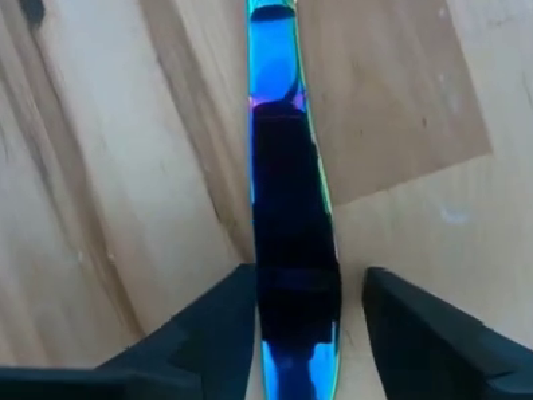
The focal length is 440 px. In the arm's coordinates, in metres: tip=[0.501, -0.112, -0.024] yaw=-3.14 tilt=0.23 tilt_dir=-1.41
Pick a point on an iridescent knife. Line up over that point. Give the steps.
Iridescent knife: pixel (292, 210)
Where the gripper would land: (301, 284)
Offset right in the image ≈ -0.003 m
Offset up in the image ≈ 0.023 m
Image right, in the arm's axes = (cos(yaw), sin(yaw)) = (cos(-3.14), sin(-3.14)) = (-1.000, -0.002)
Image up, in the arm's axes = (-sin(yaw), cos(yaw)) = (0.002, -1.000)
Move = offset right · image right + offset up · image up = -0.003 · (-1.000, -0.002) + 0.023 · (0.002, -1.000) = (0.003, -0.023) m
Goal = tip + move = (0.501, -0.112) + (0.003, -0.023) = (0.504, -0.135) m
Length of the move = √(0.003² + (-0.023)²) = 0.023 m
Lined up to begin with (within 0.02 m)? 0.023 ≥ 0.02, so no
